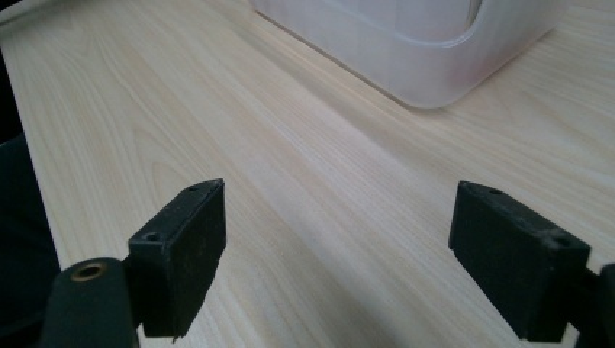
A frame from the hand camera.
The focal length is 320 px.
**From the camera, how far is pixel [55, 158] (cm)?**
About 21.8 cm.

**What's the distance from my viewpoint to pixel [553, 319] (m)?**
About 0.066 m.

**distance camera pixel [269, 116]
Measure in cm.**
About 20.5 cm.

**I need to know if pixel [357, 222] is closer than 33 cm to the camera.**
Yes.

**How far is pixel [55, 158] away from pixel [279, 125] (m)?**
About 0.160 m.

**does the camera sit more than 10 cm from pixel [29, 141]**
Yes.

